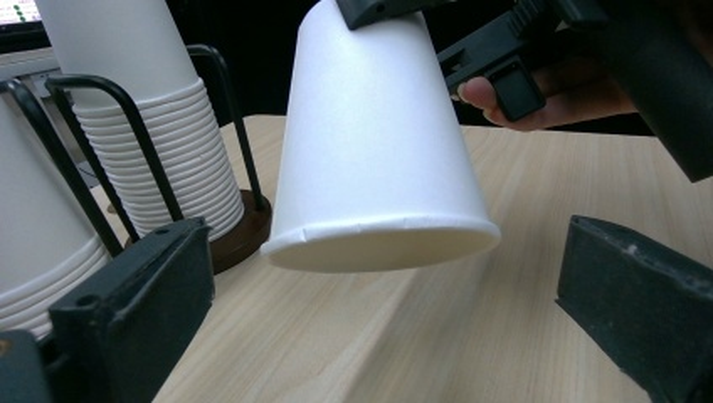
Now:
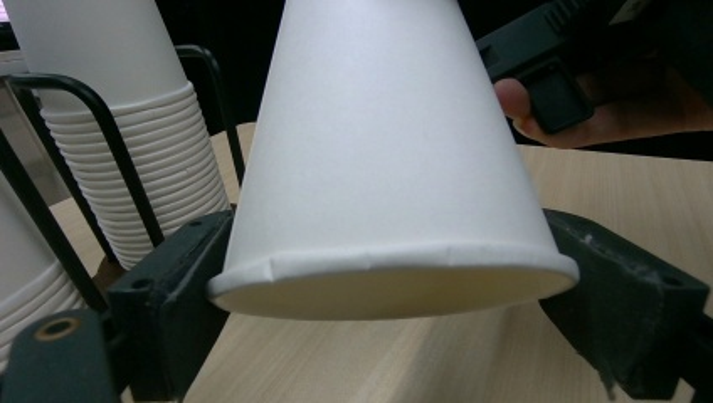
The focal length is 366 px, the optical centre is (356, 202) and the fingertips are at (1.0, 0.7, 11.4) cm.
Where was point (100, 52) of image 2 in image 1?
[124, 54]
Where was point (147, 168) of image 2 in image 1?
[166, 155]
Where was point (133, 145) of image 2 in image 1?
[154, 135]
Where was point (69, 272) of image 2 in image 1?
[106, 245]
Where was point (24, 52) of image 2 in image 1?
[56, 54]
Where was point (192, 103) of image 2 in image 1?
[203, 97]
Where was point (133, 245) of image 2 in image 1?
[155, 225]
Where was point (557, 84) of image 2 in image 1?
[518, 80]
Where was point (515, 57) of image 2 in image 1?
[484, 58]
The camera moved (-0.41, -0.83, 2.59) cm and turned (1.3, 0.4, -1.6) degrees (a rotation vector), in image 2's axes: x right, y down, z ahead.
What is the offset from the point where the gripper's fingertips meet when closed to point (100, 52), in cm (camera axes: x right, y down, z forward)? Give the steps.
Match in image 1: (124, 54)
Lens distortion: small
With the camera's turn undone = (124, 54) rotated by (-1.3, -0.4, 1.6) degrees = (127, 57)
Disparity in x = 127 - 100 = 27 px
Pixels from centre = 127 - 356 = -229 px
Depth = (focal length × move right - pixels from centre × move ahead) / disparity = (366 × (-0.41) - (-229) × 2.59) / 27 = (-150.06 - (-593.11)) / 27 = 443.05 / 27 = 16.4 cm
Right of the camera ≈ -11.6 cm
Down from the camera ≈ -6.8 cm
Offset = (right, down, depth) - fingertips = (-11.6, -6.8, 16.4) - (1.0, 0.7, 11.4) = (-12.6, -7.5, 5.0) cm
Between the fingers? no
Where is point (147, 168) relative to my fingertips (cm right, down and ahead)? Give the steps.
Match in image 1: (166, 155)
Lens distortion: small
With the camera's turn undone = (166, 155) rotated by (-1.3, -0.4, 1.6) degrees = (165, 158)
Disparity in x = 165 - 147 = 18 px
Pixels from centre = 165 - 356 = -191 px
Depth = (focal length × move right - pixels from centre × move ahead) / disparity = (366 × (-0.41) - (-191) × 2.59) / 18 = (-150.06 - (-494.69)) / 18 = 344.63 / 18 = 19.1 cm
Right of the camera = (x - centre x) × depth / focal length = (147 - 356) × 19.1 / 366 = -10.9 cm
Down from the camera = (y - centre y) × depth / focal length = (168 - 202) × 19.1 / 366 = -1.8 cm
Offset = (right, down, depth) - fingertips = (-10.9, -1.8, 19.1) - (1.0, 0.7, 11.4) = (-11.9, -2.5, 7.7) cm
Between the fingers? no
